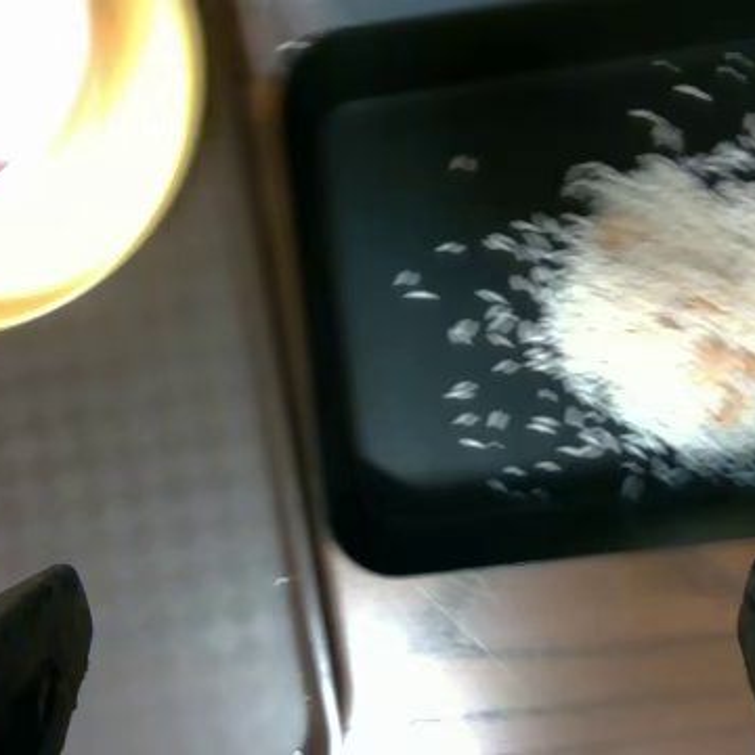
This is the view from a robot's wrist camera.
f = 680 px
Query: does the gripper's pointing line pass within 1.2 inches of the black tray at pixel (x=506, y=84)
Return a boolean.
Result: false
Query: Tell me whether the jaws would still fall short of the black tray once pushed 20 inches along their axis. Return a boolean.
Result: false
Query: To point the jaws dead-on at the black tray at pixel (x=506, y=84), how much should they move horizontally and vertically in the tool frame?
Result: right: 1.6 inches, then up: 2.5 inches
